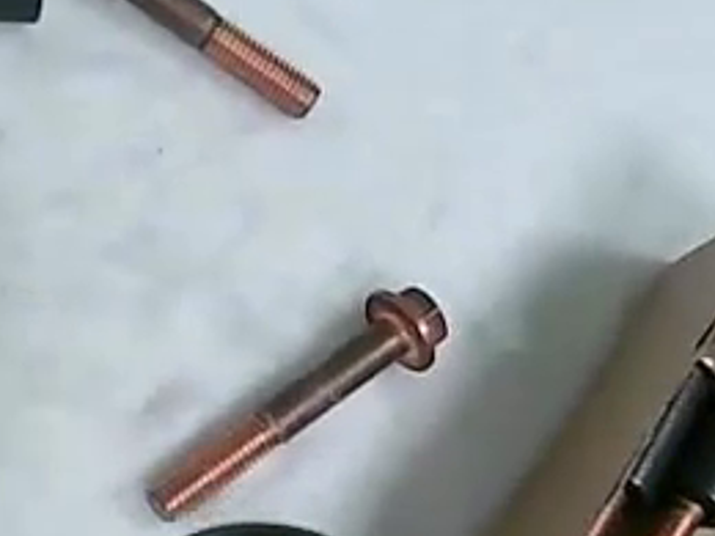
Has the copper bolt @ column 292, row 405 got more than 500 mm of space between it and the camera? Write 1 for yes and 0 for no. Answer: 0
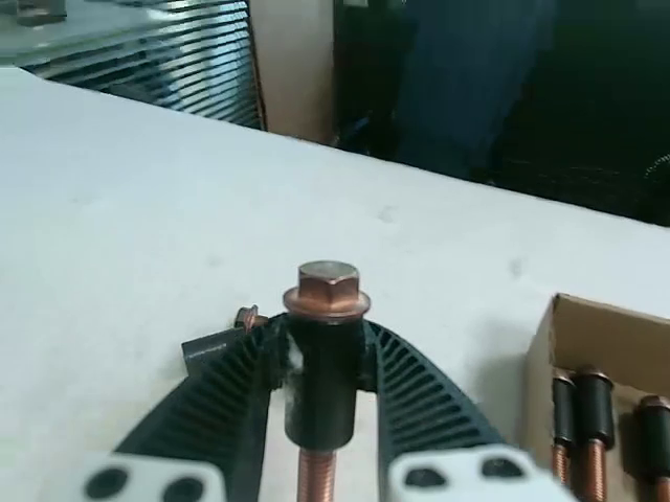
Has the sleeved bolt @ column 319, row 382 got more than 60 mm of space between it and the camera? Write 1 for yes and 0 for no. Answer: 1
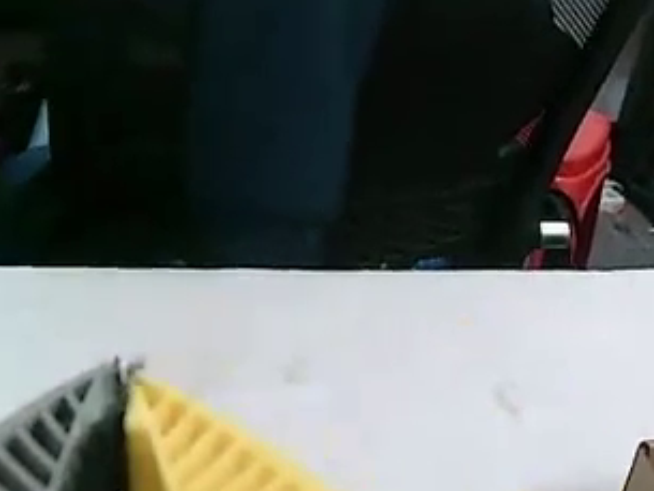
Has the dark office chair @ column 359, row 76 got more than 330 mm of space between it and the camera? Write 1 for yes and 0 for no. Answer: 1
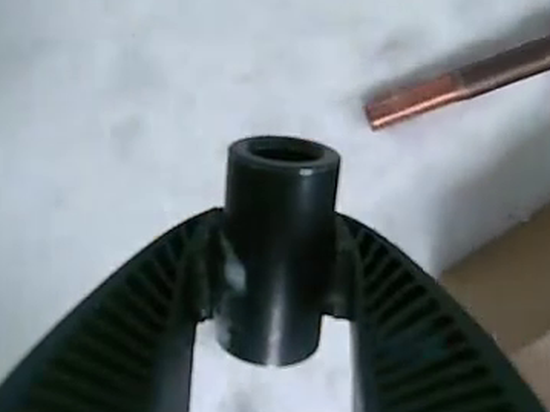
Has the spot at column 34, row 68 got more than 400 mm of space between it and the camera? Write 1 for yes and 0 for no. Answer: 0
